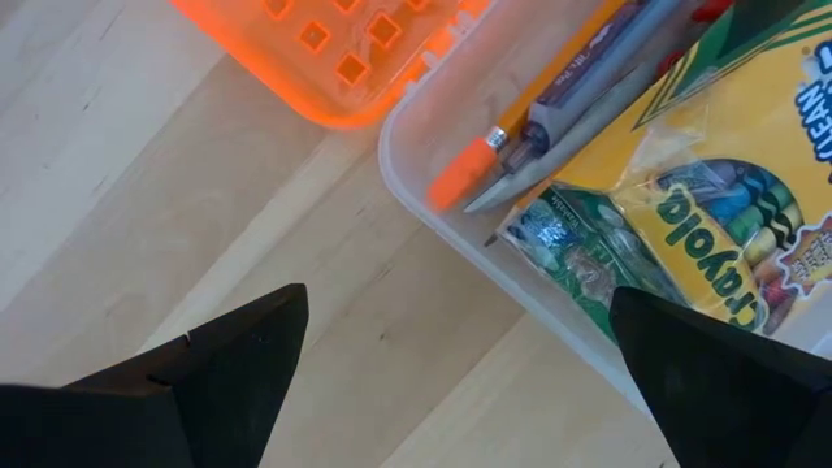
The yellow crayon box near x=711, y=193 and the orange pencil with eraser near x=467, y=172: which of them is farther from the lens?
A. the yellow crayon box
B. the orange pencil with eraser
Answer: B
